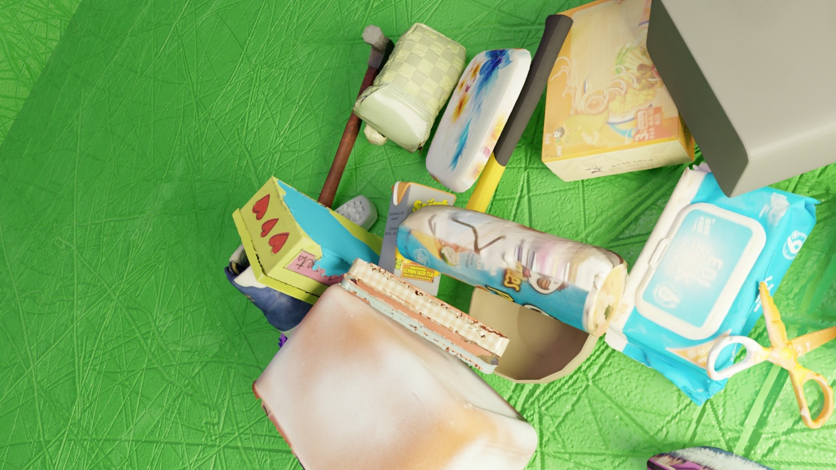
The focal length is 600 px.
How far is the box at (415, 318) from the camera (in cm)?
62.2
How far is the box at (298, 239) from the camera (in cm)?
74.5
